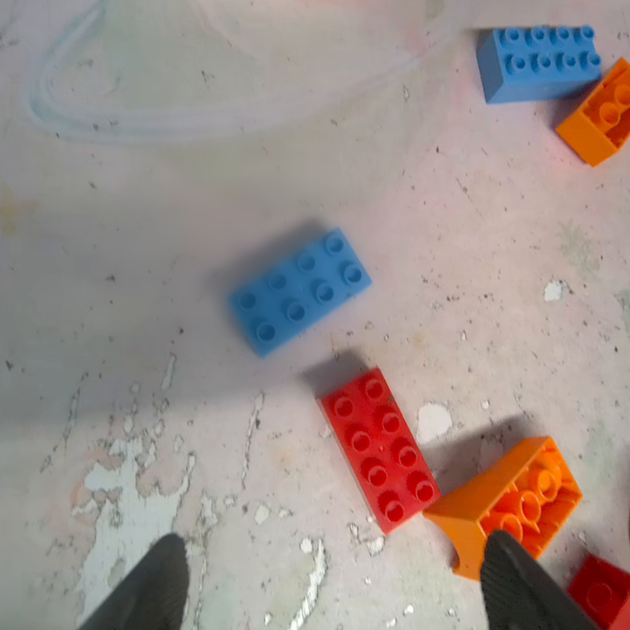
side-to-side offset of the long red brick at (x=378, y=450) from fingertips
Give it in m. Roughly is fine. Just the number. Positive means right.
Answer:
0.02
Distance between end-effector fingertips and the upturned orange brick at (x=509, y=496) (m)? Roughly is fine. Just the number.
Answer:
0.14
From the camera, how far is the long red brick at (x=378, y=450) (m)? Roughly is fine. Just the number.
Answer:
0.20
